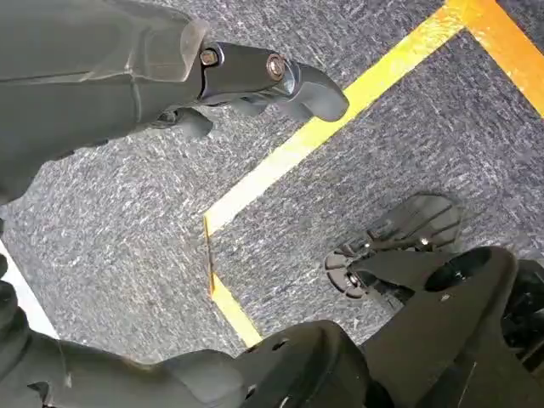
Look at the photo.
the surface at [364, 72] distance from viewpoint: 443 millimetres
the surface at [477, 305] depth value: 166 millimetres
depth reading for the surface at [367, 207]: 475 millimetres
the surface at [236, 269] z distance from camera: 543 millimetres
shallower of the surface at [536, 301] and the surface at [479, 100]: the surface at [536, 301]
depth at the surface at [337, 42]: 444 millimetres
